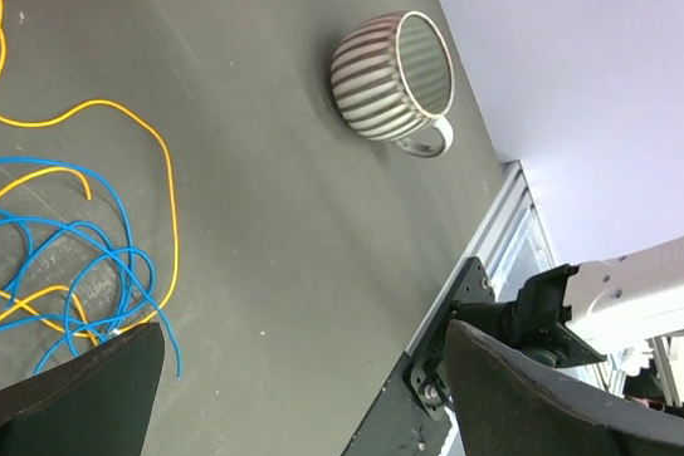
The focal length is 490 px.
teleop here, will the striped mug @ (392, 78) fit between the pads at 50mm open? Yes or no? no
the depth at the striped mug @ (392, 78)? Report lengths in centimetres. Close to 37.5cm.
